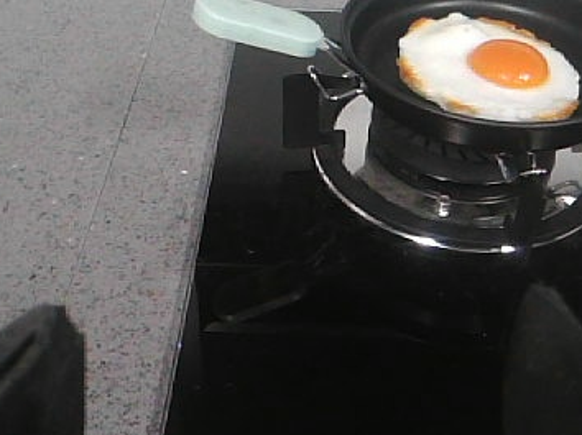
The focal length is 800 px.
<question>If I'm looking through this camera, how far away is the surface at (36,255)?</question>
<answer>The surface at (36,255) sits about 42.5cm away.</answer>
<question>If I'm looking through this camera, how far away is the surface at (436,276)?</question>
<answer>The surface at (436,276) sits about 41.1cm away.</answer>
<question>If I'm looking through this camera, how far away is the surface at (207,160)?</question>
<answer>The surface at (207,160) sits about 48.5cm away.</answer>
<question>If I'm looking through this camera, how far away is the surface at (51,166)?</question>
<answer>The surface at (51,166) sits about 47.7cm away.</answer>
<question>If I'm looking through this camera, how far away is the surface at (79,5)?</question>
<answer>The surface at (79,5) sits about 61.7cm away.</answer>
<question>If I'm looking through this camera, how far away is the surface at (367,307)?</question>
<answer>The surface at (367,307) sits about 39.6cm away.</answer>
